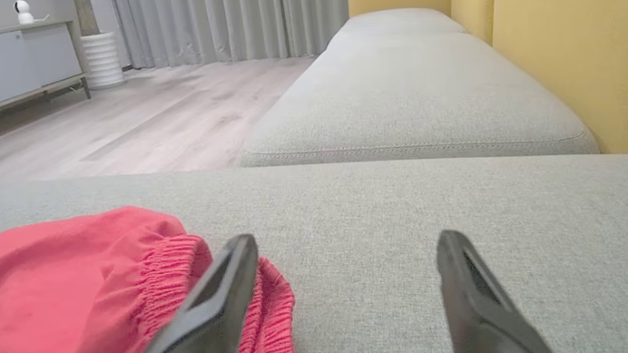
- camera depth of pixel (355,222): 34.3cm
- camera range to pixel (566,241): 29.3cm
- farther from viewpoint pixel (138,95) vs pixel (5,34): pixel (138,95)
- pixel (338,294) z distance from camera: 27.0cm
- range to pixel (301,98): 86.2cm
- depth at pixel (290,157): 67.1cm
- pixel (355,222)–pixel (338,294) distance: 8.3cm
